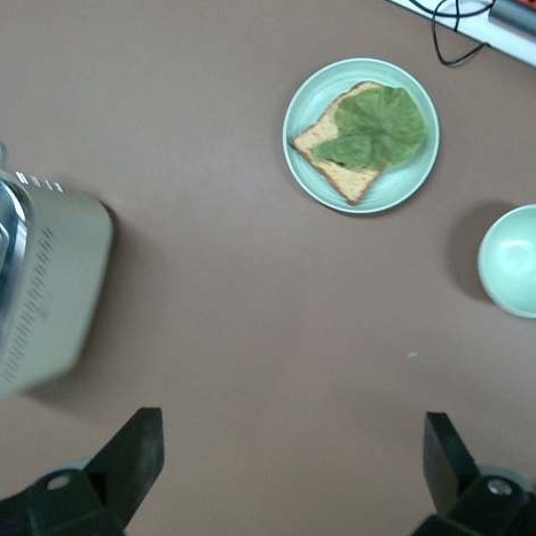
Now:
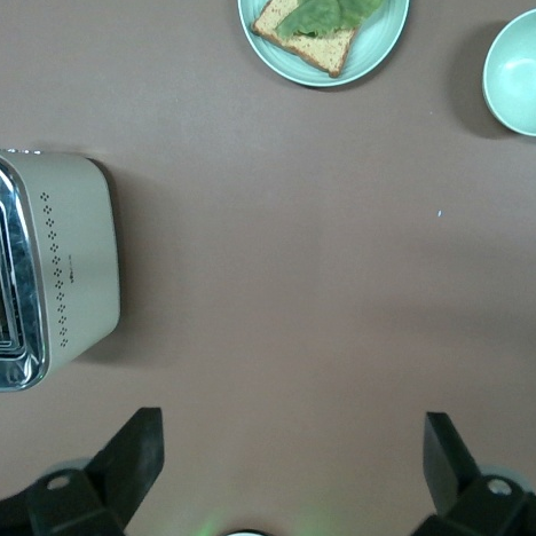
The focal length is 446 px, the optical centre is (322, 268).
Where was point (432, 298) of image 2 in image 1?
[384, 434]
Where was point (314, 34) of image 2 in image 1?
[343, 165]
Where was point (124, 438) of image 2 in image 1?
on the gripper
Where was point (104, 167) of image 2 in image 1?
[115, 217]
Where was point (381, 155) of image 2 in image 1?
[373, 285]
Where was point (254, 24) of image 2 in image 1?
[294, 139]
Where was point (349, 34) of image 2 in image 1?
[374, 174]
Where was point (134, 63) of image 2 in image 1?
[177, 137]
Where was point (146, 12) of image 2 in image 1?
[203, 99]
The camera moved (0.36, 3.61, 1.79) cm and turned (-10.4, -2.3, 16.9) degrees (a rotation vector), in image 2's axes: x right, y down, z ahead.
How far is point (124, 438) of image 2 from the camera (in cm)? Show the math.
Same point in image 1: it moves with the camera, so can't triangulate
Depth: about 12.6 cm
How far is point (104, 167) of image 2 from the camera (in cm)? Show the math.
Same point in image 1: (115, 217)
Lens distortion: small
Corrected for the turn = (115, 217) rotated by (10.4, 2.3, -16.9) degrees = (114, 197)
Disparity in y = 197 - 167 = 30 px
Pixels from centre = 197 - 268 = -71 px
Depth = (focal length * move down - pixels from centre * move ahead) / disparity = (446 * 3.61 - (-71) * 1.79) / 30 = (1610.06 - (-127.09)) / 30 = 1737.15 / 30 = 57.9 cm
